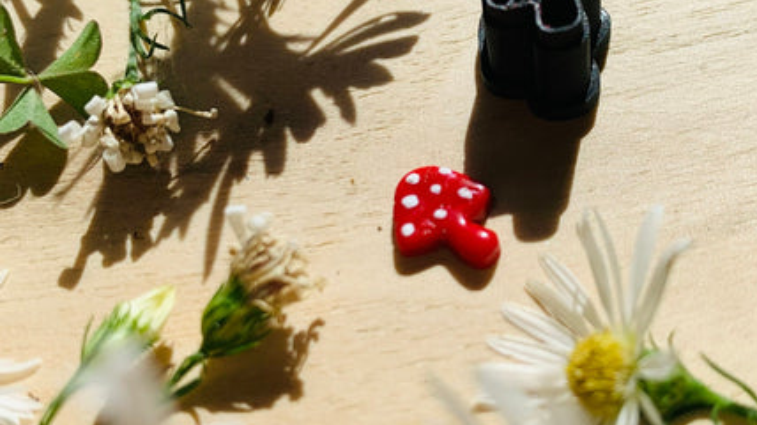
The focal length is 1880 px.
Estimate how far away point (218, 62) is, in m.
0.205
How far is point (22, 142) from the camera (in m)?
0.201
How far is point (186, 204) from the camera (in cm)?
19.6
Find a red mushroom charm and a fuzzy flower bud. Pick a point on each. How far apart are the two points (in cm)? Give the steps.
Red mushroom charm: pixel (443, 215), depth: about 18.9 cm
Fuzzy flower bud: pixel (253, 285), depth: about 18.2 cm
Offset in the image plane: about 1.9 cm
Depth offset = 18.9 - 18.2 = 0.7 cm
Straight-line distance = sqrt(offset in the image plane^2 + depth offset^2) = sqrt(1.9^2 + 0.7^2) = 2.0 cm
